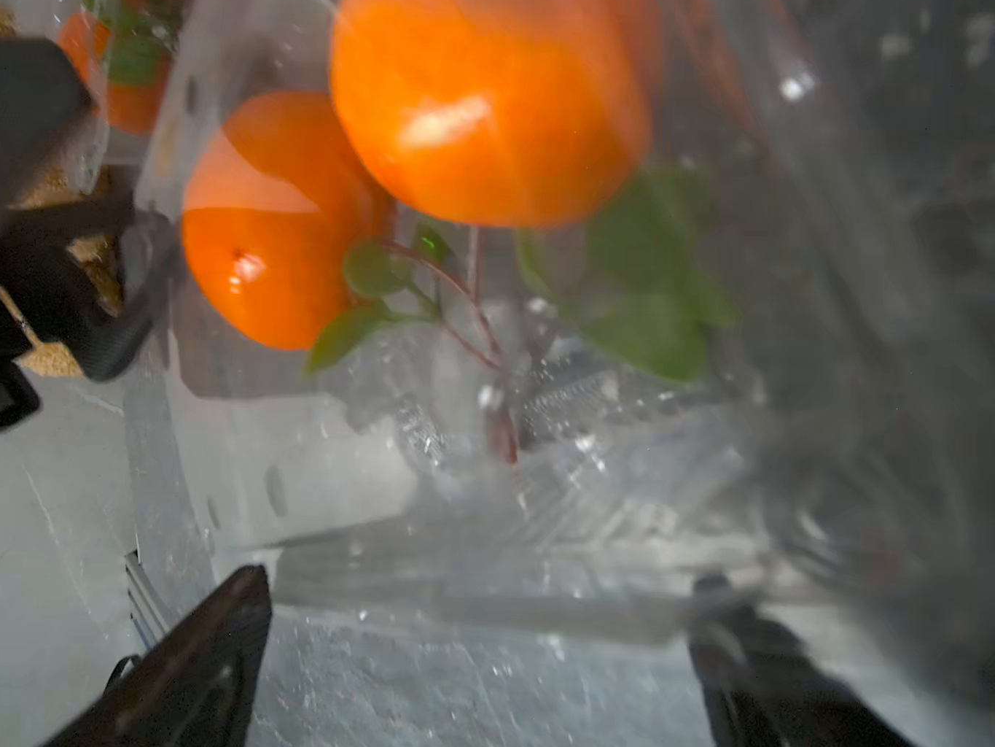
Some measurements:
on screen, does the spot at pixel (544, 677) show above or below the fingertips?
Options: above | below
below
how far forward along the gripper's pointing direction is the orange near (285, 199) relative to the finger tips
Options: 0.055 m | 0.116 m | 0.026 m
0.055 m
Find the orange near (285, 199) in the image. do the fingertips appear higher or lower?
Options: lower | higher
lower
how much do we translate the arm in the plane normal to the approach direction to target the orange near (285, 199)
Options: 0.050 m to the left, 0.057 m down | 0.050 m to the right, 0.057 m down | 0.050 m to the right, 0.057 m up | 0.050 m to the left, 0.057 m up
0.050 m to the left, 0.057 m up
